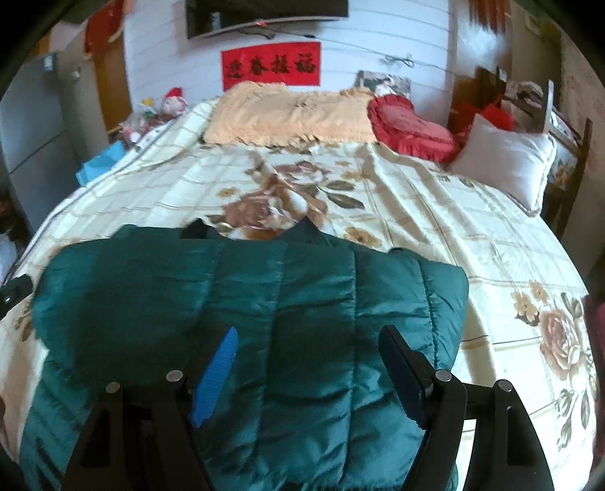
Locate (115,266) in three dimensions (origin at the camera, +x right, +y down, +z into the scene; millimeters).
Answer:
(-201, -2, 188)

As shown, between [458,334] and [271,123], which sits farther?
[271,123]

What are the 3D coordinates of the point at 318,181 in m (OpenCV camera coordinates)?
(0.027, -0.160, 0.411)

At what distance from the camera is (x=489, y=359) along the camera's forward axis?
6.46 inches

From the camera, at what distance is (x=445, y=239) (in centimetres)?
29.5

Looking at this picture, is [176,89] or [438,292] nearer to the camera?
[438,292]

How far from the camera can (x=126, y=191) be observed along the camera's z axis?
458 millimetres

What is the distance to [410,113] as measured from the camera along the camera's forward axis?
73.9cm

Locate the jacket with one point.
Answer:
[265,302]

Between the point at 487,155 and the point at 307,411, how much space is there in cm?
86.0

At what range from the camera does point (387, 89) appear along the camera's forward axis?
77.7cm

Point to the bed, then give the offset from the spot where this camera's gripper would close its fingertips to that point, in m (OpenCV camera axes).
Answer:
(435, 212), offset (0.220, -0.131, 0.213)

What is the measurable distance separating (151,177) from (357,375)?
0.659 meters

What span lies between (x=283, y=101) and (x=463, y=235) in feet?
2.646

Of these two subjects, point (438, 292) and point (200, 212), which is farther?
point (200, 212)

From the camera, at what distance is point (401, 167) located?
47.8cm

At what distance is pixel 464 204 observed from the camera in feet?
1.232

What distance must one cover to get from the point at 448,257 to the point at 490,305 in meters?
0.087

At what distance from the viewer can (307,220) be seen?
25.8 cm
